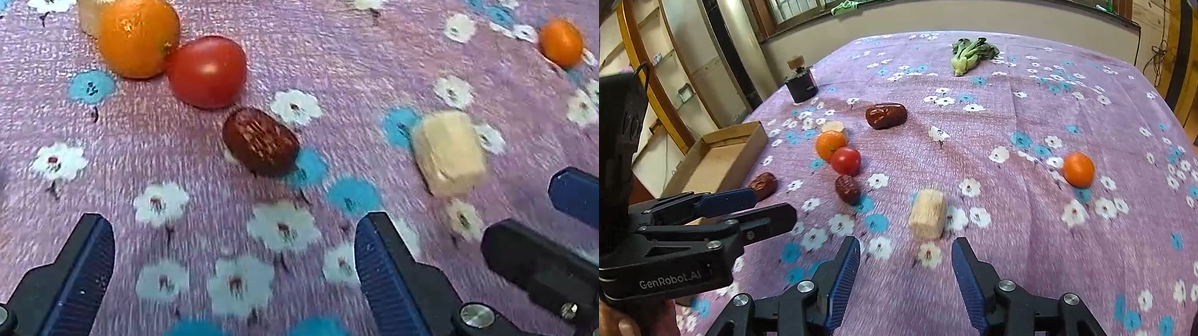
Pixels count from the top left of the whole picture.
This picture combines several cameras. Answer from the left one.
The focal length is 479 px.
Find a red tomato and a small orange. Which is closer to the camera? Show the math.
Red tomato: at (208, 72), depth ~ 18.9 cm
Small orange: at (561, 42), depth ~ 24.8 cm
Comparison: 18.9 < 24.8
Closer to the camera: red tomato
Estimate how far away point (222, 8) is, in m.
0.235
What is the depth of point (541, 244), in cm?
11.3
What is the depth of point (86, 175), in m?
0.178
